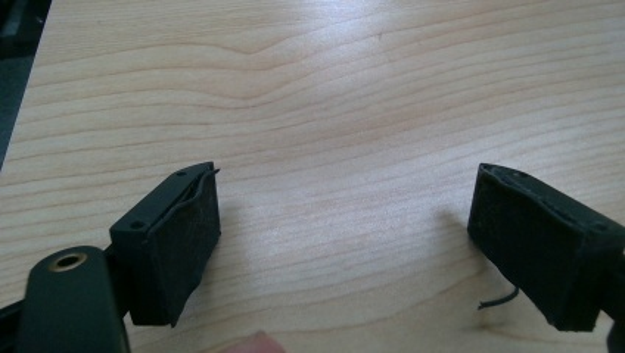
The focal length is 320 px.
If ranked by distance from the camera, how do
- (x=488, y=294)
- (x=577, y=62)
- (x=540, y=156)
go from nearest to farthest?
(x=488, y=294)
(x=540, y=156)
(x=577, y=62)

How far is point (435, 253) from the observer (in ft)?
0.356

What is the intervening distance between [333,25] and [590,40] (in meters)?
0.122

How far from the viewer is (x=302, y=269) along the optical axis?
0.350 ft

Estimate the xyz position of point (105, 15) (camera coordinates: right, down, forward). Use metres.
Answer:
(-0.107, -0.084, 0.164)

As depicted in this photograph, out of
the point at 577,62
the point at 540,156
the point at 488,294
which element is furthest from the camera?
the point at 577,62

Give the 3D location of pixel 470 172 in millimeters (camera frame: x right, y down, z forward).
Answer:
(60, -2, 122)

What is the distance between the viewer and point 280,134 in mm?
131

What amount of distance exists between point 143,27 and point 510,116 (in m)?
0.177

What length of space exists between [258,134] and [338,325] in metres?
0.077

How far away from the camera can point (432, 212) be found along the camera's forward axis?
0.115 metres

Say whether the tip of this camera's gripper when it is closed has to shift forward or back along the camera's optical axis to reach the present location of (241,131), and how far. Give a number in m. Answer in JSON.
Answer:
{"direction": "forward", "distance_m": 0.021}

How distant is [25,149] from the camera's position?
0.130 meters

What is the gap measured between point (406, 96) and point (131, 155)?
11.6 centimetres

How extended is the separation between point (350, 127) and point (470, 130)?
49 mm

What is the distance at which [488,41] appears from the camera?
0.498 ft

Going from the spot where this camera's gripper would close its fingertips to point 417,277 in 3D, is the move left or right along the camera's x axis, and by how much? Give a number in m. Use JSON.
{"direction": "right", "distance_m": 0.025}

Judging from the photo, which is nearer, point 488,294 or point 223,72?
point 488,294

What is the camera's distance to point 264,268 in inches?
4.25

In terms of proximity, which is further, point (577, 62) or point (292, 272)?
point (577, 62)

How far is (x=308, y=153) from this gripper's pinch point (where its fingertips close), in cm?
2.1

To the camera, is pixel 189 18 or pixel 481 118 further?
pixel 189 18

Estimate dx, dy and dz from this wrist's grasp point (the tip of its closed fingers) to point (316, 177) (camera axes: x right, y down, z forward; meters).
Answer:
(-0.008, -0.002, 0.010)

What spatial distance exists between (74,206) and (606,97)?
0.221m

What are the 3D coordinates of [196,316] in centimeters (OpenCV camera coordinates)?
(-3.7, 4.5, 10.2)

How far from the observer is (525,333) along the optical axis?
98 mm

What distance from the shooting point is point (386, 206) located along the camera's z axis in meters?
0.116
